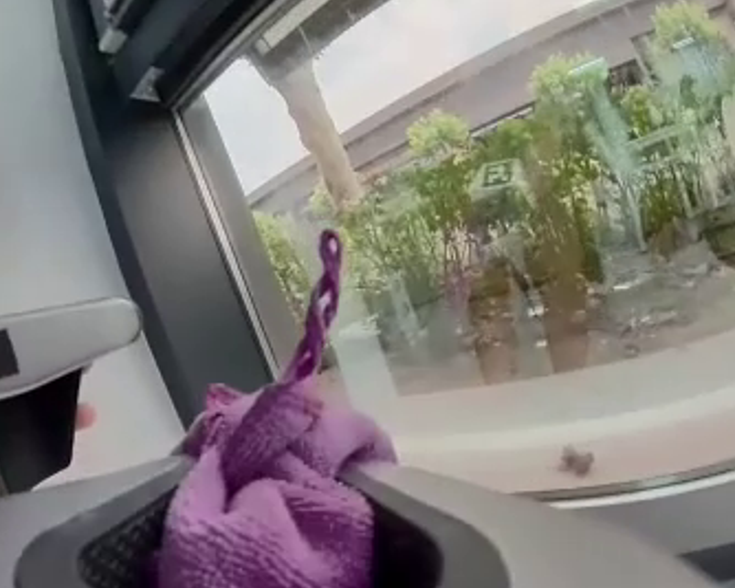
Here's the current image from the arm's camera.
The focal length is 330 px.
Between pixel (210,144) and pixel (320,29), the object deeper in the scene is pixel (210,144).
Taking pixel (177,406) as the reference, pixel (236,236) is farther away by 8.8 cm.
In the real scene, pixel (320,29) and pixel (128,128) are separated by 23.5 cm, point to point.
